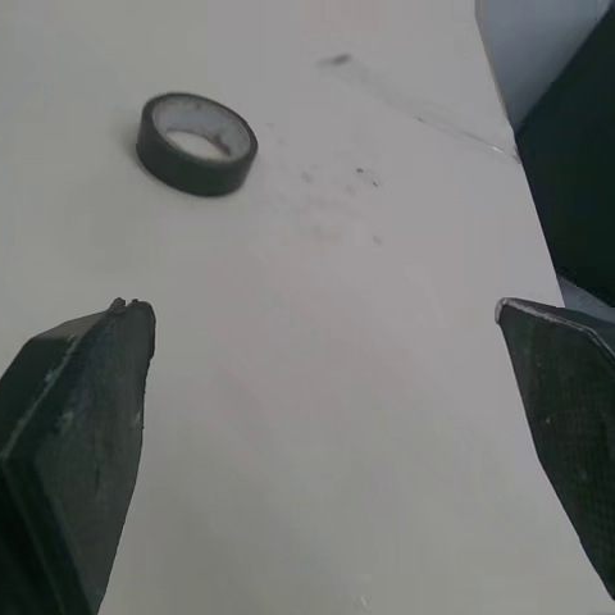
The depth of the tape roll at (x=197, y=126) is 24 cm.
The tape roll at (x=197, y=126) is approximately 5 cm in width.
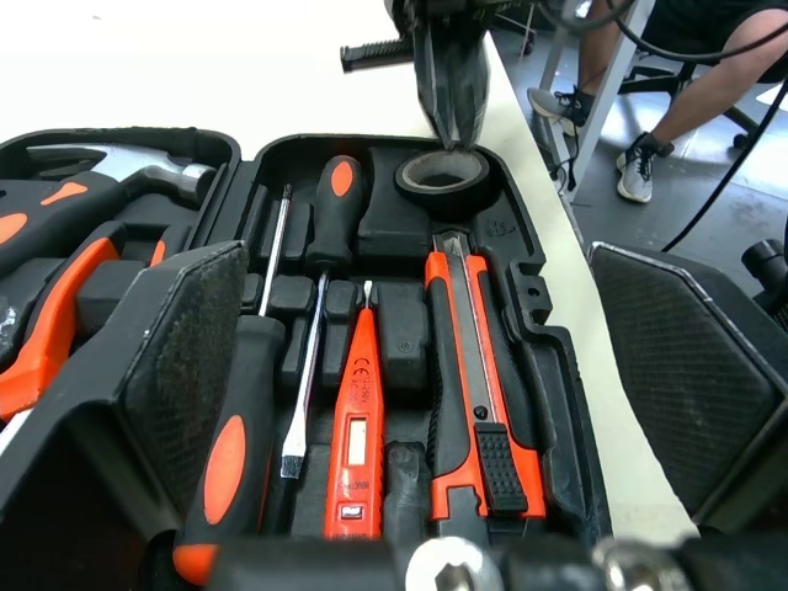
The depth of the black tape roll at (x=482, y=196) is 26 cm.
The black tape roll at (x=482, y=196) is approximately 5 cm in width.
